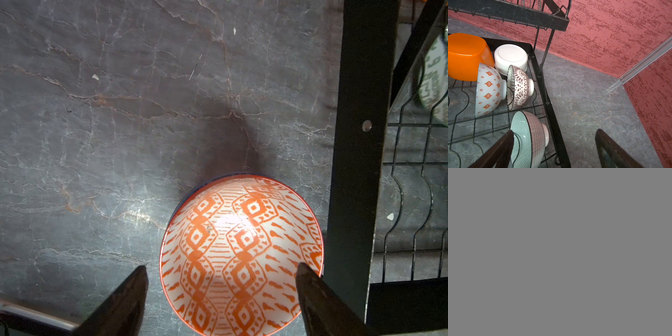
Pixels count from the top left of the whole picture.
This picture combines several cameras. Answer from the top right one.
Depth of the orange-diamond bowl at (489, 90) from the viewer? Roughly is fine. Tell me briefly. 7 inches from the camera.
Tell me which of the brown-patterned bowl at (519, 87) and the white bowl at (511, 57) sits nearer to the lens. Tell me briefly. the brown-patterned bowl
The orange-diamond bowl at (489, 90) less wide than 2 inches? no
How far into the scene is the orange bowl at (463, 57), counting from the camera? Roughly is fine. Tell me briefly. Looks like 9 inches.
